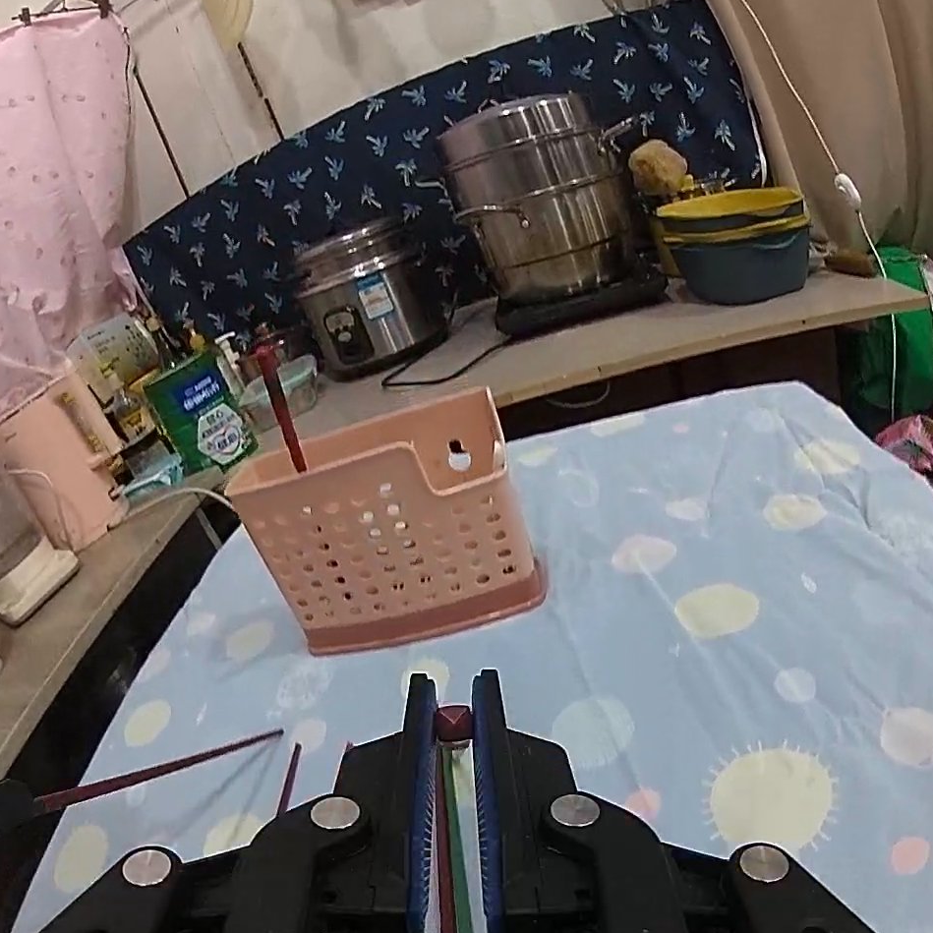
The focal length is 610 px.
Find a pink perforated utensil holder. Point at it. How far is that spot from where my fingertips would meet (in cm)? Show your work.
Where the fingertips would meet: at (461, 711), depth ≈ 12.9 cm
Pink perforated utensil holder: at (400, 536), depth ≈ 39.6 cm
Ahead = object depth - fingertip depth = 39.6 - 12.9 = 26.7 cm
Right of the fingertips ≈ -3.7 cm
Down from the fingertips ≈ -4.1 cm
Distance = √(ahead² + right² + down²) = √(26.7² + (-3.7)² + (-4.1)²) = 27.3 cm
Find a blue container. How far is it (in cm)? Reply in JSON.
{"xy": [749, 269], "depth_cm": 71.0}
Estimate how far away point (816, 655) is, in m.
0.295
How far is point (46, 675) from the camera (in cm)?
50.1
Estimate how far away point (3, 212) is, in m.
0.855
